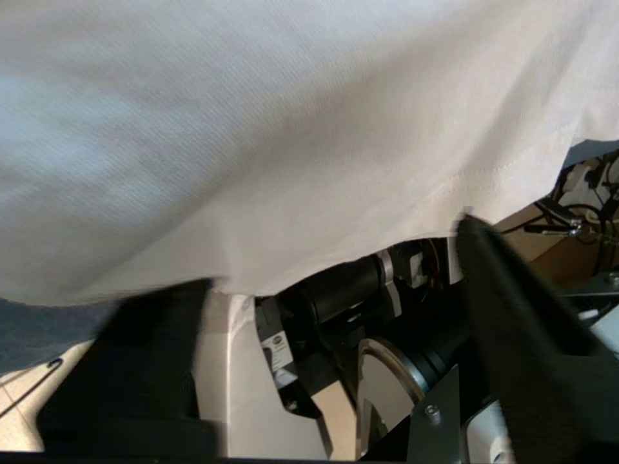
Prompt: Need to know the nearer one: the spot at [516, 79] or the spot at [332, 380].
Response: In this photo, of the spot at [516, 79] and the spot at [332, 380], the one closer to the camera is the spot at [516, 79].

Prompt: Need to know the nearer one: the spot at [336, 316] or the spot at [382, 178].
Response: In this photo, of the spot at [336, 316] and the spot at [382, 178], the one closer to the camera is the spot at [382, 178].

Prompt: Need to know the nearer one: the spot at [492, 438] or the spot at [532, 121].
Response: In this photo, of the spot at [492, 438] and the spot at [532, 121], the one closer to the camera is the spot at [532, 121].

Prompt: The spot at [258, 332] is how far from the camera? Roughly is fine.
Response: The scene depth at the spot at [258, 332] is 56 centimeters.

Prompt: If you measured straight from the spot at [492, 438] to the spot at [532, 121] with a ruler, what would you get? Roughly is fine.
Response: Going straight from the spot at [492, 438] to the spot at [532, 121] covers 23 centimeters.

